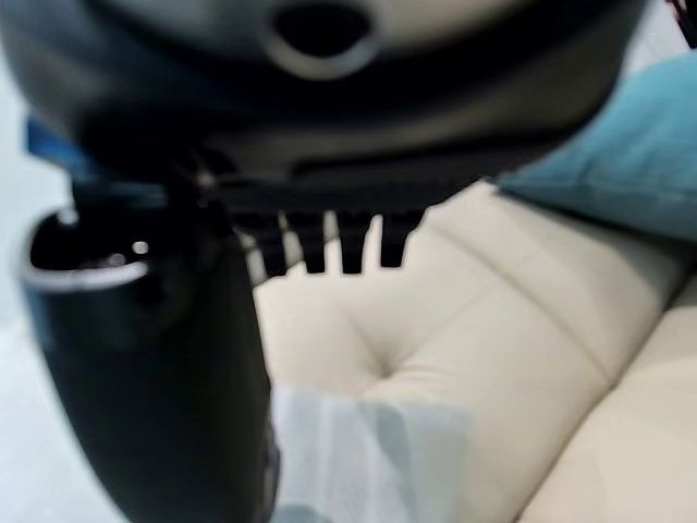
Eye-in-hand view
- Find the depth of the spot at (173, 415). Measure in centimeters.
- Roughly 7 centimeters from the viewpoint.
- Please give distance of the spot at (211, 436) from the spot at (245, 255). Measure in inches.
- Just about 2 inches.
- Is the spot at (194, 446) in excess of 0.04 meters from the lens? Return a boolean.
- true
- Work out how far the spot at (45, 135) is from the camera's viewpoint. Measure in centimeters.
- I'd say 5 centimeters.
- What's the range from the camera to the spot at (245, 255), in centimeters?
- That's 7 centimeters.
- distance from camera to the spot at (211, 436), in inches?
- Estimated at 3 inches.
